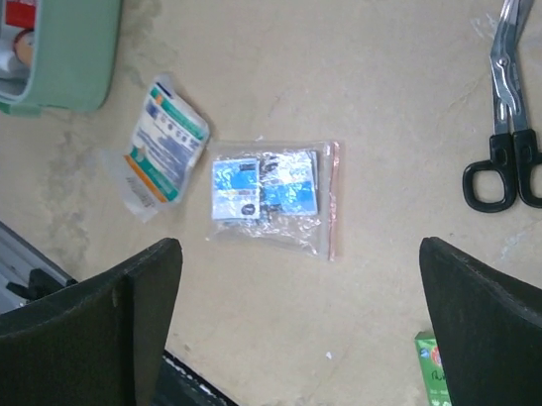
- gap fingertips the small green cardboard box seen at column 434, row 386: 7.4 inches
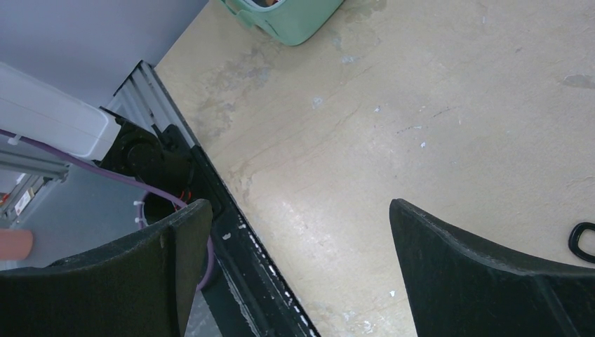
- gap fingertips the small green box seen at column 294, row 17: 13.1 inches
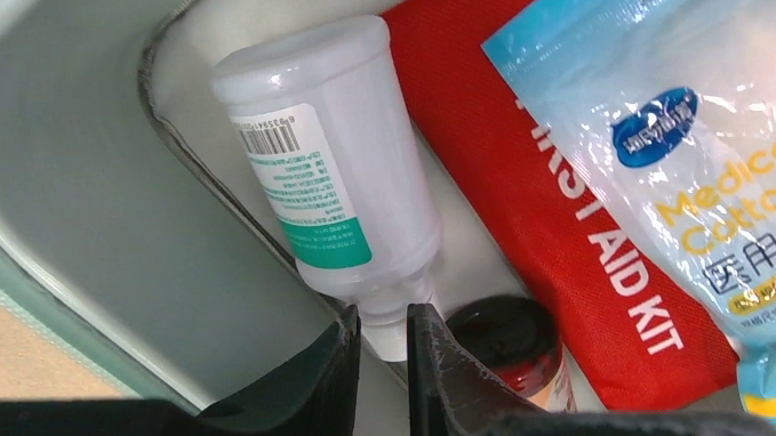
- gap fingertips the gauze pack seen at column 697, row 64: 4.2 inches
